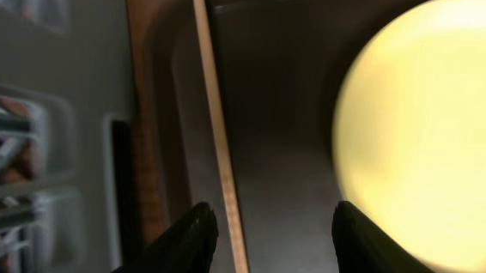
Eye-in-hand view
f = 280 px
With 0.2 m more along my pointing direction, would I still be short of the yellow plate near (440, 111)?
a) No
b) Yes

a

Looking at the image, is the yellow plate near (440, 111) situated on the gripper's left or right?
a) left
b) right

b

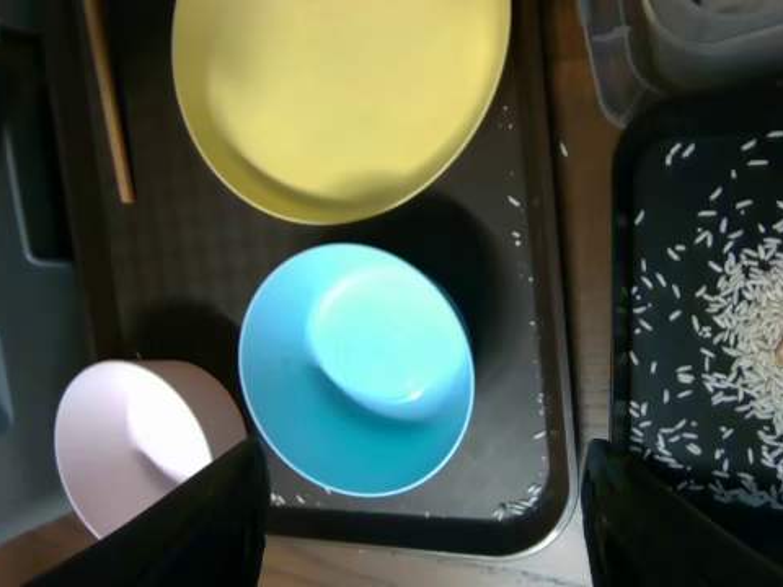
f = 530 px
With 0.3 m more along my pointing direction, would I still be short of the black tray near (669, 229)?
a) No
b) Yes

a

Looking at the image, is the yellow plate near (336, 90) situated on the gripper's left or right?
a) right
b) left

b

